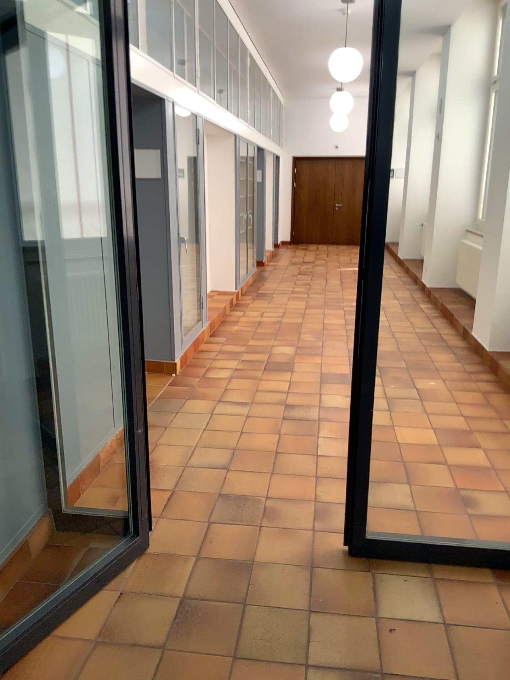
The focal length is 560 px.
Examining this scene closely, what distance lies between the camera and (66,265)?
2.65 metres

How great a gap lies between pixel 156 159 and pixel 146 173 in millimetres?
167

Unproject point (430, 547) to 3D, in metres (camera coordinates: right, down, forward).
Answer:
(0.74, 0.91, 2.38)

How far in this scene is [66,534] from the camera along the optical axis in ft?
8.57

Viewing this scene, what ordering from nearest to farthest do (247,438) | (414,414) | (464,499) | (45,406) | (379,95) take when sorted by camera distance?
1. (379,95)
2. (45,406)
3. (464,499)
4. (247,438)
5. (414,414)

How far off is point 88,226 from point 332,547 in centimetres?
192

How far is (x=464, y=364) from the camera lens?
4.95 meters

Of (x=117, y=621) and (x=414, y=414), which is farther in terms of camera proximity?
(x=414, y=414)

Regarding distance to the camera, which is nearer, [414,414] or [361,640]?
[361,640]

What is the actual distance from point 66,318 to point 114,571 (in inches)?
44.8

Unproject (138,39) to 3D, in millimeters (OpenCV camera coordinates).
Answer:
(-699, -1767, 3408)

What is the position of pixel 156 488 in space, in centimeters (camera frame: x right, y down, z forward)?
(-51, 82, 297)

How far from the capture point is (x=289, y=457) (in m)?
3.30

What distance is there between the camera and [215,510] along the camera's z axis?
109 inches

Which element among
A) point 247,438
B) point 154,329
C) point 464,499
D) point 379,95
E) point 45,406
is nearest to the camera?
point 379,95

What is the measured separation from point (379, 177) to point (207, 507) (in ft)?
5.80

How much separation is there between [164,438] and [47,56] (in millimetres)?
2191

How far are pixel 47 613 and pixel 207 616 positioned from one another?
574 mm

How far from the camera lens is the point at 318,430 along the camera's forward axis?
3627mm

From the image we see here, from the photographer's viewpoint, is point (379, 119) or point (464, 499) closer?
point (379, 119)

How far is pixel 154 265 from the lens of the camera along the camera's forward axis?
4621 millimetres

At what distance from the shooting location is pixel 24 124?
7.44ft

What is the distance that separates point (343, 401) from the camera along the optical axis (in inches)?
160
